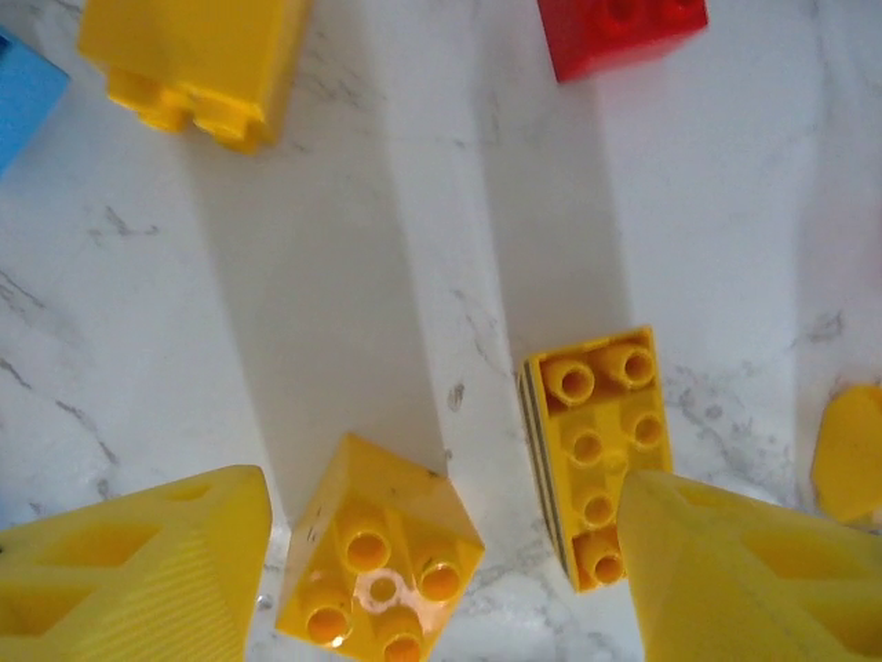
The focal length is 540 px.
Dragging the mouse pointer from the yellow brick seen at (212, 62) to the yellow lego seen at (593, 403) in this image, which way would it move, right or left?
right

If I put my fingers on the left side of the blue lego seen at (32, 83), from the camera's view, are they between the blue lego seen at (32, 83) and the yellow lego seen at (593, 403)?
no

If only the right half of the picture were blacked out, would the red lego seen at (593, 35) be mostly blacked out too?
yes

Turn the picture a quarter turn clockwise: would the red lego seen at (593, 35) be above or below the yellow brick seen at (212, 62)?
below

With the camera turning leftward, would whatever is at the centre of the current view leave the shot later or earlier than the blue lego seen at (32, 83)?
earlier

